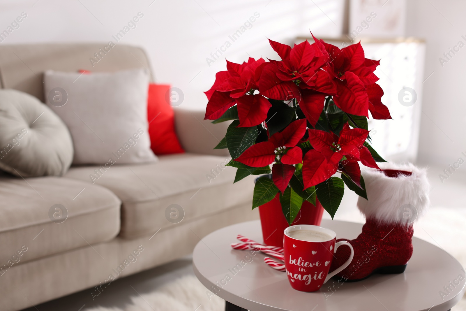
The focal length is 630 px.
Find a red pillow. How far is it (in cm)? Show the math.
Location: (160, 121)
Opposite edges: (148, 85), (174, 152)
Apparent size = sqrt((174 - 148)^2 + (152 - 85)^2) = 72 px
Real size: about 27.1 cm
Distance = focal length * real size / apparent size = 630 * 27.1 / 72 = 237.1 cm
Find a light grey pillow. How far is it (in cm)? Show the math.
Location: (103, 114)
Opposite edges: (47, 70), (156, 159)
Apparent size = sqrt((156 - 47)^2 + (159 - 70)^2) = 141 px
Real size: about 47.2 cm
Distance = focal length * real size / apparent size = 630 * 47.2 / 141 = 210.9 cm
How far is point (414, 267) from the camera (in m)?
1.318
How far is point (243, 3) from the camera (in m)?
3.190
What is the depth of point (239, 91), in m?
1.224
